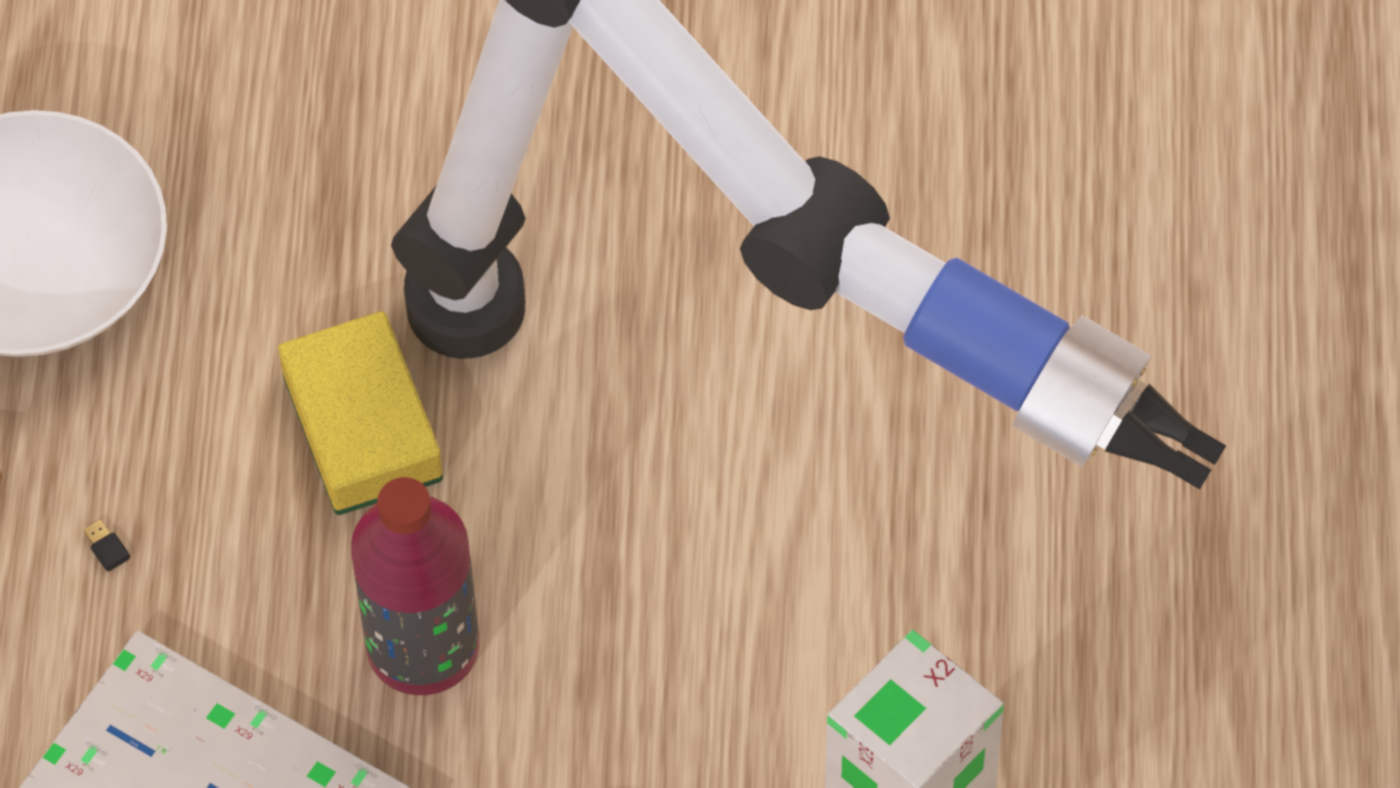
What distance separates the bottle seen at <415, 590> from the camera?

Approximately 2.94 m.

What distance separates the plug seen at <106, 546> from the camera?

Approximately 3.10 m.

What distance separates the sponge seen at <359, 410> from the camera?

Approximately 3.11 m.

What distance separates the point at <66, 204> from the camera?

Approximately 3.22 m.

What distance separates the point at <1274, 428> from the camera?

Approximately 3.14 m.

